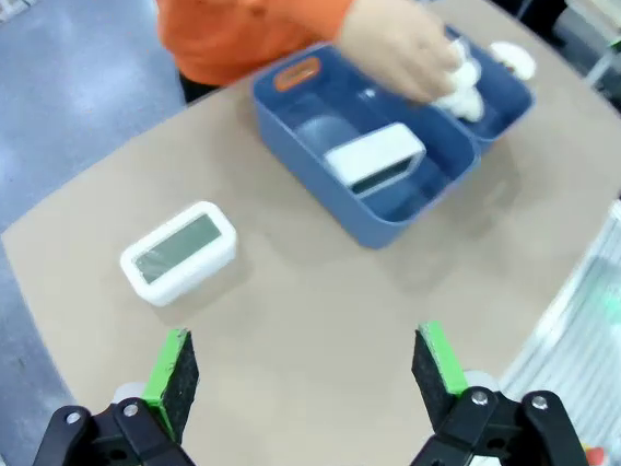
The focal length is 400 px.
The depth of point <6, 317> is 48.4 in.
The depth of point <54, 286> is 18.0 in.
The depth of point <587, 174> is 24.9 in.
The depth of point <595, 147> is 26.3 in.
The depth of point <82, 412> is 3.3 in.
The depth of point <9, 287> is 50.4 in.
